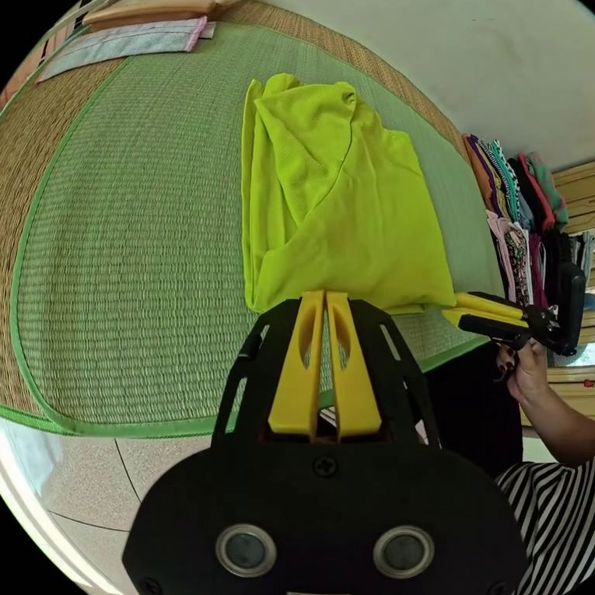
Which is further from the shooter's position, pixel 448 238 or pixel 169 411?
pixel 448 238

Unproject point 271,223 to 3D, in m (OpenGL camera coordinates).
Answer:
(-0.029, 0.080, -0.232)

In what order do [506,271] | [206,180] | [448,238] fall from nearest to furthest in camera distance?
[206,180], [448,238], [506,271]

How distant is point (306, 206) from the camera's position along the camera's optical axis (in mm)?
237

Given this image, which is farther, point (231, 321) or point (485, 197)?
point (485, 197)

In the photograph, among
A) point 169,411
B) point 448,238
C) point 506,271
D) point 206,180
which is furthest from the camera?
point 506,271

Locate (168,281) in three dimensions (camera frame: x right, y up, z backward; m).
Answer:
(-0.123, 0.016, -0.189)

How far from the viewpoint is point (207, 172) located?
0.220 metres

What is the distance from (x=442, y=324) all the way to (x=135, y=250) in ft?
1.569

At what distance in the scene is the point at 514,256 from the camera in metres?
0.639

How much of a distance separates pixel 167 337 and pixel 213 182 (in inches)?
6.77

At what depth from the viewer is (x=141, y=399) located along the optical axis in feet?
0.518

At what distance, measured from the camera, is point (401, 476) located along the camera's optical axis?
0.130 ft

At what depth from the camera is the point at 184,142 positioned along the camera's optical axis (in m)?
0.210

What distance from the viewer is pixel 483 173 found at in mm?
704

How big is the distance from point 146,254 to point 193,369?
117 mm

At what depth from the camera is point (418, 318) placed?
0.323 meters

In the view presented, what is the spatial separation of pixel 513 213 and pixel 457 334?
36.42 inches

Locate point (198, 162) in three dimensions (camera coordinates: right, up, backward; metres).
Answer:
(-0.120, 0.157, -0.217)

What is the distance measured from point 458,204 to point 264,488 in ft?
2.564

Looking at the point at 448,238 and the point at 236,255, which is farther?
the point at 448,238

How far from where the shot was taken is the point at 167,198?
19.7 cm

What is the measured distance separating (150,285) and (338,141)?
0.308 meters
